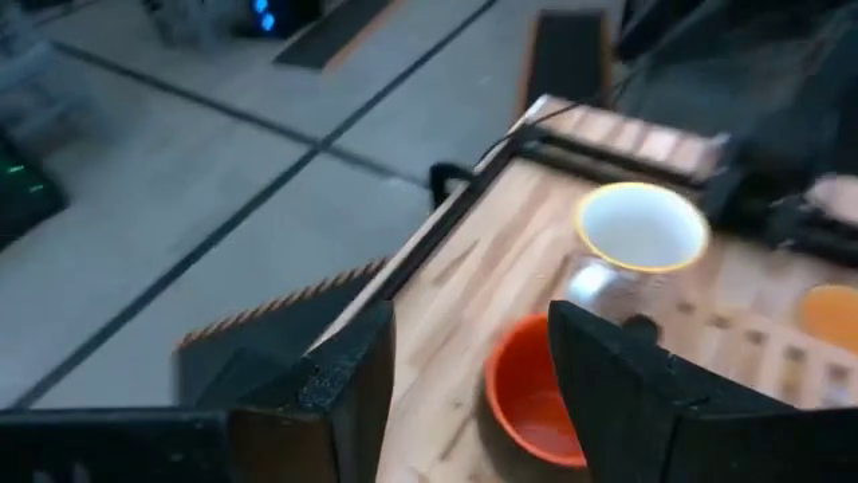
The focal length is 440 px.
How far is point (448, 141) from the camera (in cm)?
248.9
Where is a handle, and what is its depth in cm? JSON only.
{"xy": [445, 172], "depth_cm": 75.3}
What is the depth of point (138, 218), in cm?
219.2
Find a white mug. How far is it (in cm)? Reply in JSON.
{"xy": [641, 228], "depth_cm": 29.7}
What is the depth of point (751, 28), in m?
0.267
